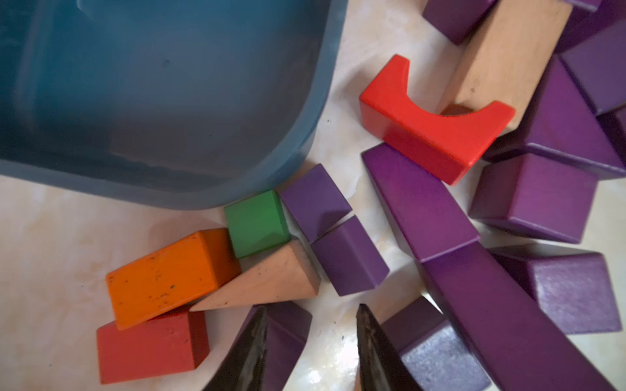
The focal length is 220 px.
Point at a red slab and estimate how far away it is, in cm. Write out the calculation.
Location: (164, 346)
Opposite edges: (98, 354), (206, 335)
Span in the image = sqrt((206 - 98)^2 + (354 - 335)^2) = 110 px
Actual span ≈ 6.1 cm
Distance = focal length * actual span / span in the image = 220 * 6.1 / 110 = 12.2 cm
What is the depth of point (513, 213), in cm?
9.4
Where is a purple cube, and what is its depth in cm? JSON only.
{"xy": [433, 228], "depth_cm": 10.4}
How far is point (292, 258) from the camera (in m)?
0.10
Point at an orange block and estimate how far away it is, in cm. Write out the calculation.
Location: (170, 277)
Opposite edges: (159, 250), (183, 304)
Span in the image = sqrt((183 - 159)^2 + (304 - 250)^2) = 59 px
Actual span ≈ 2.8 cm
Distance = focal length * actual span / span in the image = 220 * 2.8 / 59 = 10.4 cm
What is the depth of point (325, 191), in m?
0.12
